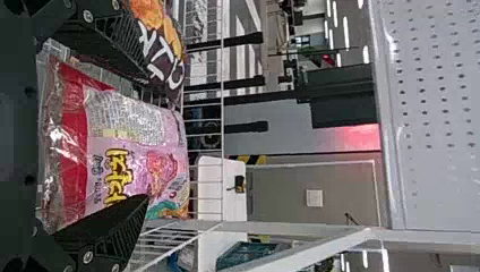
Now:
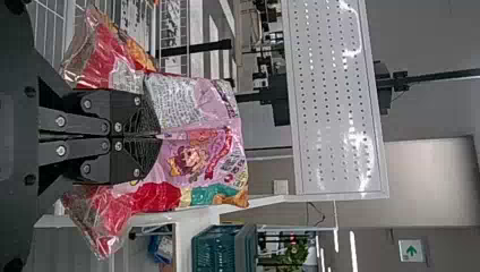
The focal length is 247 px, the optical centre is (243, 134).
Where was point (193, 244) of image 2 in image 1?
[217, 266]
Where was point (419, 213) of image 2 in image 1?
out of view
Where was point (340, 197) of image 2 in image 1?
[475, 241]
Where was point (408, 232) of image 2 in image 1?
[463, 257]
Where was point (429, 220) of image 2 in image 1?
out of view
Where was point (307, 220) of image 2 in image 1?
hidden
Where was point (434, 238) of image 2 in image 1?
out of view
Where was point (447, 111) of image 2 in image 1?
out of view
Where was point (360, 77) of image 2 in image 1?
out of view
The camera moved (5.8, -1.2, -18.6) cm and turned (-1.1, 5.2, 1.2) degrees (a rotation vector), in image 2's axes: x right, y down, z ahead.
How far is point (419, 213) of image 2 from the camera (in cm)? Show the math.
Match in image 1: out of view, so can't triangulate
Depth by eye ≈ 192.7 cm
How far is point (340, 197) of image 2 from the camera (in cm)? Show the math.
Match in image 1: (475, 241)
Lens distortion: small
With the camera's turn undone = (475, 241) rotated by (1.1, -5.2, -1.2) degrees = (436, 223)
Disparity in x = 436 − 340 = 96 px
Pixels from centre = 436 − 243 = 193 px
Depth = (focal length × move right − pixels from centre × move ahead) / disparity = (247 × 5.8 − 193 × (-18.6)) / 96 = (1432.6 − (-3589.8)) / 96 = 5022.4 / 96 = 52.3 cm
